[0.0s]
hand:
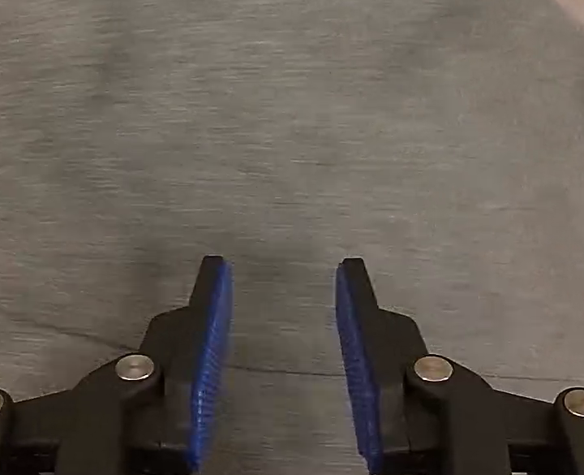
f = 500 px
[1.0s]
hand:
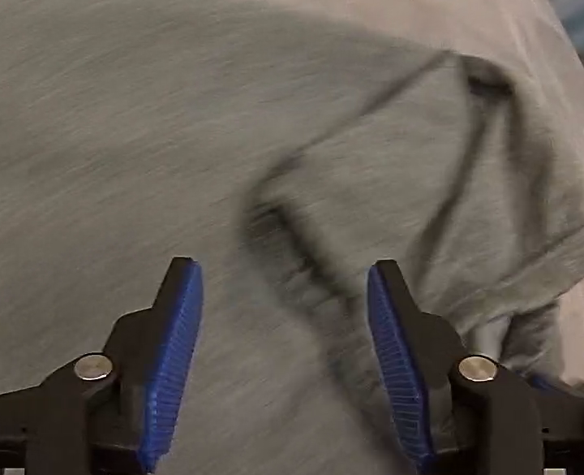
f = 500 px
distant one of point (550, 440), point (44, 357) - point (44, 357)
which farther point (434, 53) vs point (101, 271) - point (434, 53)
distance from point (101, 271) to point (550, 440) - 176 millimeters
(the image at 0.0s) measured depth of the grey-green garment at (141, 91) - 145 millimeters
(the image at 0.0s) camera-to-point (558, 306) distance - 193 millimeters
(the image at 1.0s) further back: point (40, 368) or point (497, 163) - point (497, 163)
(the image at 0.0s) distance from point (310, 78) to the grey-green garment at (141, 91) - 61 millimeters
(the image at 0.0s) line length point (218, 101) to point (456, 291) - 106 millimeters
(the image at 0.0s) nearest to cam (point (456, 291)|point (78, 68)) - point (78, 68)
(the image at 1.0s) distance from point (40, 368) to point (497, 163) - 311 millimeters
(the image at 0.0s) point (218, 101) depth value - 154 millimeters
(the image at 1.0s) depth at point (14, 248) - 181 millimeters
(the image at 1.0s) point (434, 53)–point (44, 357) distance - 326 millimeters
